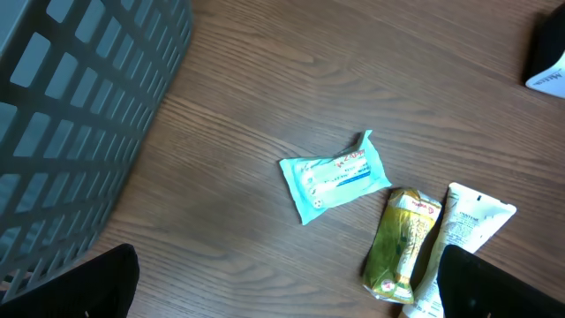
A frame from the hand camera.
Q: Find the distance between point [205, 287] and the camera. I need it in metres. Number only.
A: 0.359
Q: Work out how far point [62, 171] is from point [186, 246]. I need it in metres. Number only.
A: 0.190
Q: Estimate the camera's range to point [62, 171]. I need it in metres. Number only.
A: 0.203
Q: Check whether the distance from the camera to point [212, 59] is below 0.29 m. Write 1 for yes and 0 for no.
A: 0
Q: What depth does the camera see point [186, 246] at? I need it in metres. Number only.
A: 0.360
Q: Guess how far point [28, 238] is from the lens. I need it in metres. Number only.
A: 0.199
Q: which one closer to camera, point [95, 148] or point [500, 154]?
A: point [95, 148]
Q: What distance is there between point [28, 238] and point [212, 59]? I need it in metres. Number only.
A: 0.269
